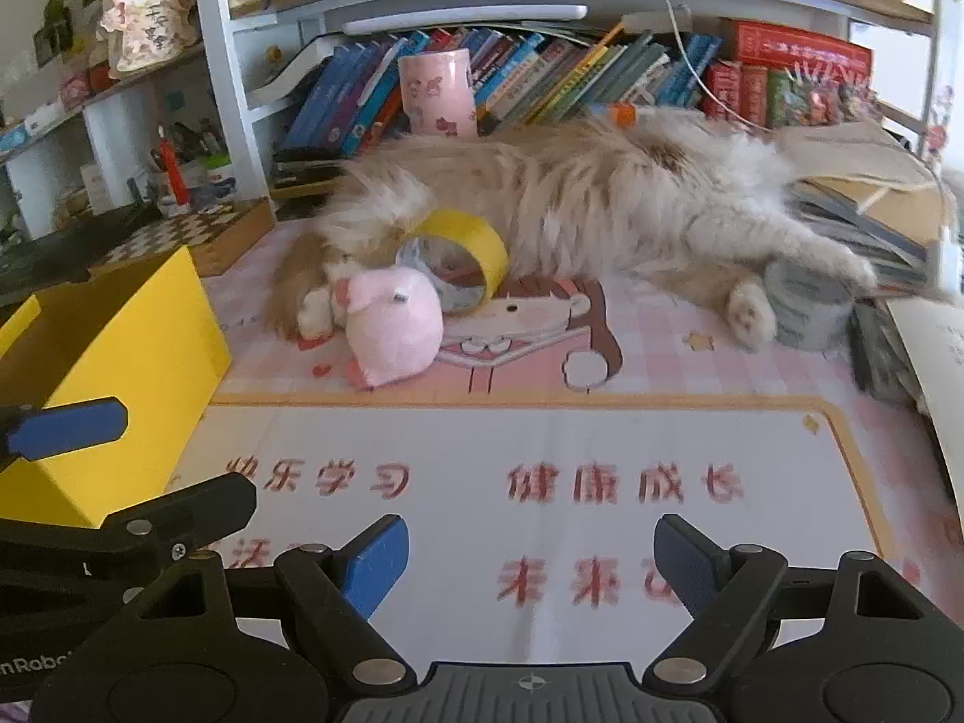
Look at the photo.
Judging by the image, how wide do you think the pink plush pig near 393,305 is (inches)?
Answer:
2.7
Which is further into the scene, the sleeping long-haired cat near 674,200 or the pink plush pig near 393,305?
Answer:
sleeping long-haired cat
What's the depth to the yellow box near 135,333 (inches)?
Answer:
10.5
